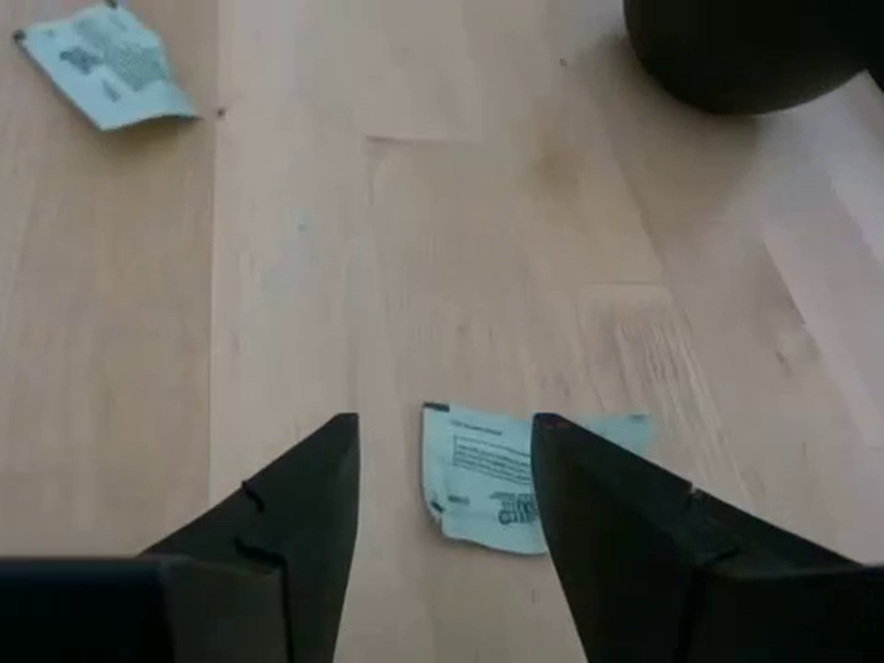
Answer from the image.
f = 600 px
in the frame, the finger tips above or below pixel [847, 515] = above
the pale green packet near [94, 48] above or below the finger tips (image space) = above
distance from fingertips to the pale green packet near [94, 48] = 16.3 centimetres
